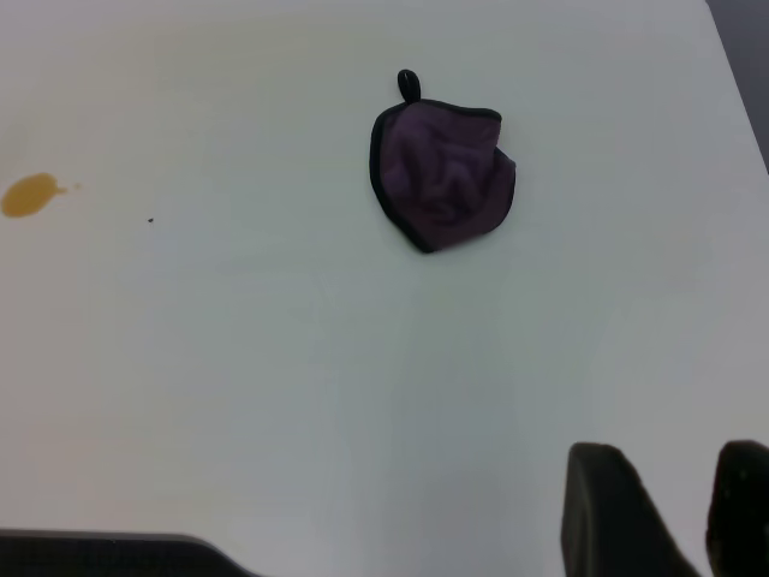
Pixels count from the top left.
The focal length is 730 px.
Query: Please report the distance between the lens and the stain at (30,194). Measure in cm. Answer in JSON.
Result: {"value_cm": 59.4}
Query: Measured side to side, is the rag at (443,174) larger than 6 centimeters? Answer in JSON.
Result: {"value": true}
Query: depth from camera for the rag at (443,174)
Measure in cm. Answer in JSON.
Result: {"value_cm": 59.6}
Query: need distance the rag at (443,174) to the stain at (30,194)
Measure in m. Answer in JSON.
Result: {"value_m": 0.334}
